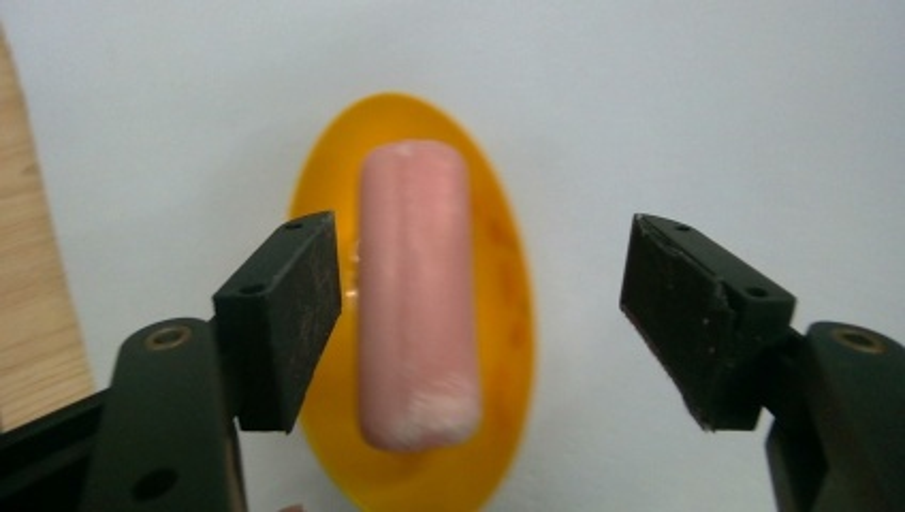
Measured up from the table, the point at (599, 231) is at 0 millimeters.
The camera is 184 millimeters above the table.
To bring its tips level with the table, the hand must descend 83 millimeters.
